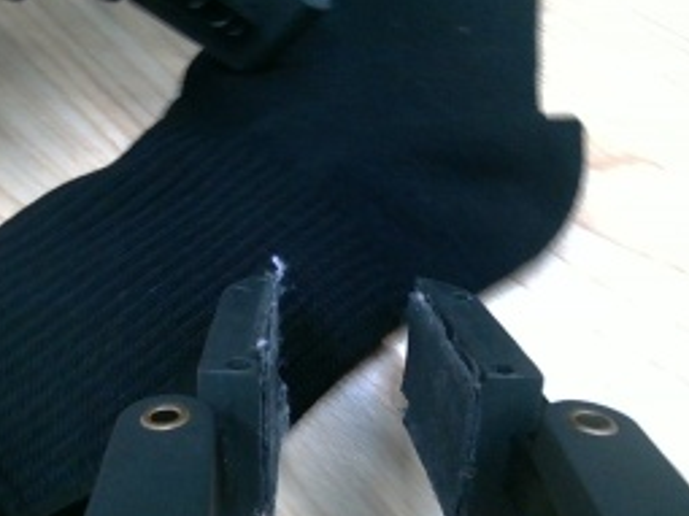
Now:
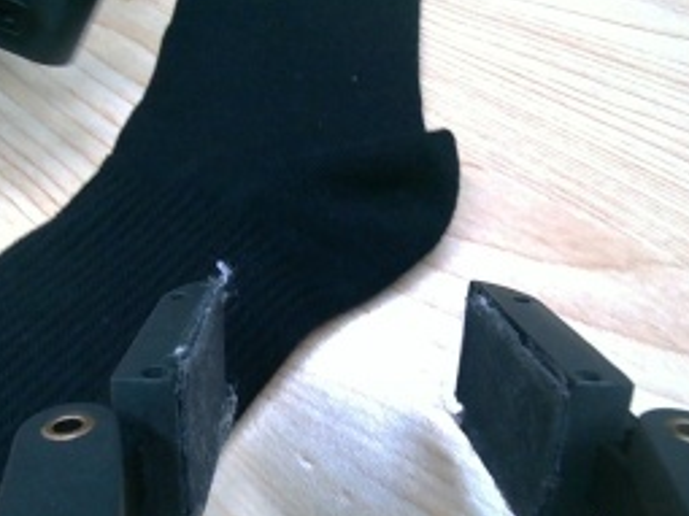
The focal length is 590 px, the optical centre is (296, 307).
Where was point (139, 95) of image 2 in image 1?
hidden
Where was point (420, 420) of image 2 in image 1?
hidden
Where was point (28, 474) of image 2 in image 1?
on the gripper
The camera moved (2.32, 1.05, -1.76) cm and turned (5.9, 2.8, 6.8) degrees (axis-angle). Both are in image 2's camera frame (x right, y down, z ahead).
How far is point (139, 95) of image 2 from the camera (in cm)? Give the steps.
In image 1: hidden, so can't triangulate
Estimated depth ≈ 17.7 cm
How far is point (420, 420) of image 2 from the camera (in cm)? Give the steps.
In image 1: hidden, so can't triangulate
Estimated depth ≈ 12.0 cm
